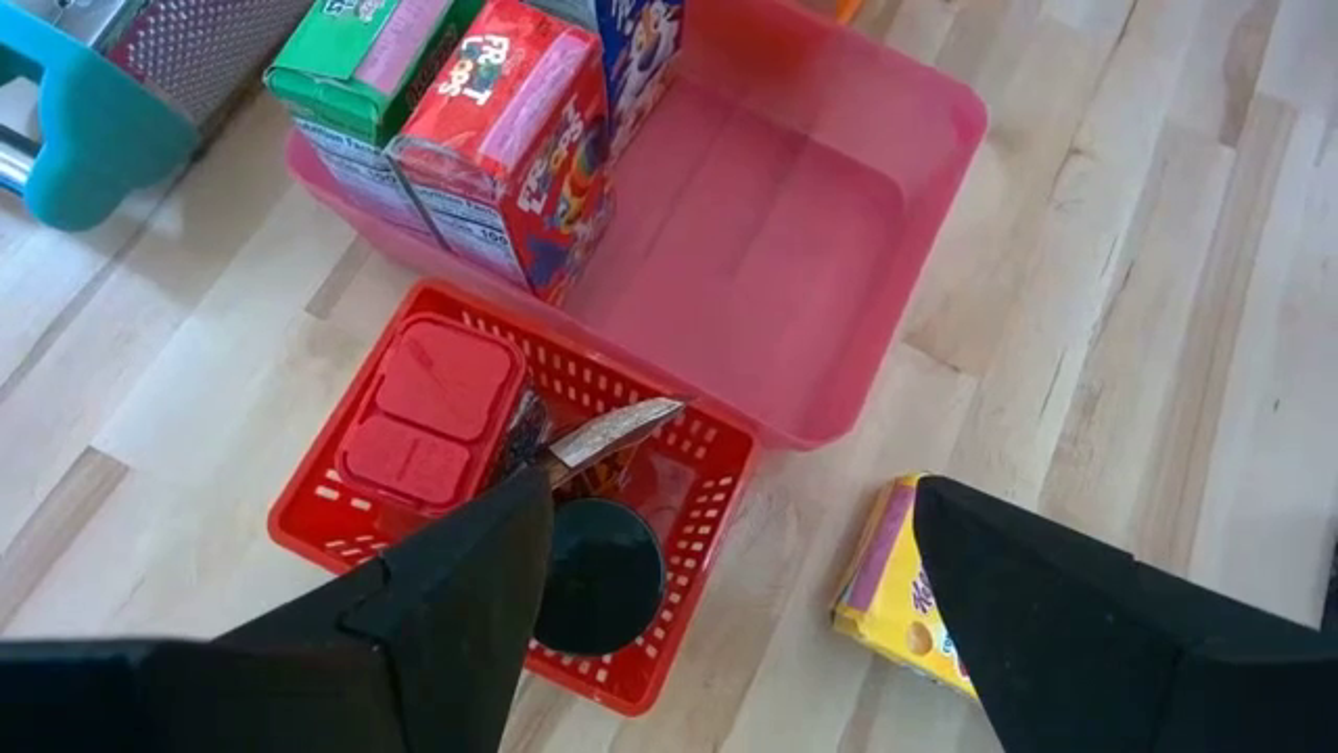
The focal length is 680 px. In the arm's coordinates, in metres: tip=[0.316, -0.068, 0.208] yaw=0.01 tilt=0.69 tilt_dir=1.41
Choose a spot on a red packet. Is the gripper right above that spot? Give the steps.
Red packet: pixel (429, 408)
Spot straight below the gripper: (667, 551)
Offset right in the picture: about -0.078 m
Offset up in the picture: about 0.049 m
Picture right, in the arm's axes = (cos(yaw), sin(yaw)) = (cos(0.01), sin(0.01)) = (1.000, 0.010)
Picture up, in the arm's axes = (-sin(yaw), cos(yaw)) = (-0.010, 1.000)
Move = offset right * picture right + offset up * picture up = -0.078 * (1.000, 0.010) + 0.049 * (-0.010, 1.000) = (-0.078, 0.048) m
New position = tip + move = (0.316, -0.068) + (-0.078, 0.048) = (0.238, -0.020) m
Distance to move = sqrt((-0.078)^2 + 0.048^2) = 0.092 m
Lined up (within 0.02 m)? 0.092 >= 0.02, so no
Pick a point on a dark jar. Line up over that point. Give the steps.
Dark jar: pixel (596, 576)
Spot straight below the gripper: (667, 551)
Offset right in the picture: about -0.020 m
Offset up in the picture: about -0.007 m
Picture right, in the arm's axes = (cos(yaw), sin(yaw)) = (cos(0.01), sin(0.01)) = (1.000, 0.010)
Picture up, in the arm's axes = (-sin(yaw), cos(yaw)) = (-0.010, 1.000)
Move = offset right * picture right + offset up * picture up = -0.020 * (1.000, 0.010) + (-0.007) * (-0.010, 1.000) = (-0.020, -0.007) m
New position = tip + move = (0.316, -0.068) + (-0.020, -0.007) = (0.296, -0.075) m
Distance to move = sqrt((-0.020)^2 + (-0.007)^2) = 0.021 m
Lined up before the move (within 0.02 m)? 0.021 >= 0.02, so no
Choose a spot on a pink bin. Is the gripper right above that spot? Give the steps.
Pink bin: pixel (920, 168)
Spot straight below the gripper: (667, 551)
Offset right in the picture: about 0.138 m
Offset up in the picture: about 0.199 m
Picture right, in the arm's axes = (cos(yaw), sin(yaw)) = (cos(0.01), sin(0.01)) = (1.000, 0.010)
Picture up, in the arm's axes = (-sin(yaw), cos(yaw)) = (-0.010, 1.000)
Move = offset right * picture right + offset up * picture up = 0.138 * (1.000, 0.010) + 0.199 * (-0.010, 1.000) = (0.136, 0.200) m
New position = tip + move = (0.316, -0.068) + (0.136, 0.200) = (0.452, 0.132) m
Distance to move = sqrt(0.136^2 + 0.200^2) = 0.242 m
Lined up (within 0.02 m)? 0.242 >= 0.02, so no
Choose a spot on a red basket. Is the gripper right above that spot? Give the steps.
Red basket: pixel (722, 448)
Spot straight below the gripper: (667, 551)
Offset right in the picture: about 0.030 m
Offset up in the picture: about 0.049 m
Picture right, in the arm's axes = (cos(yaw), sin(yaw)) = (cos(0.01), sin(0.01)) = (1.000, 0.010)
Picture up, in the arm's axes = (-sin(yaw), cos(yaw)) = (-0.010, 1.000)
Move = offset right * picture right + offset up * picture up = 0.030 * (1.000, 0.010) + 0.049 * (-0.010, 1.000) = (0.030, 0.049) m
New position = tip + move = (0.316, -0.068) + (0.030, 0.049) = (0.346, -0.019) m
Distance to move = sqrt(0.030^2 + 0.049^2) = 0.057 m
Lined up (within 0.02 m)? 0.057 >= 0.02, so no
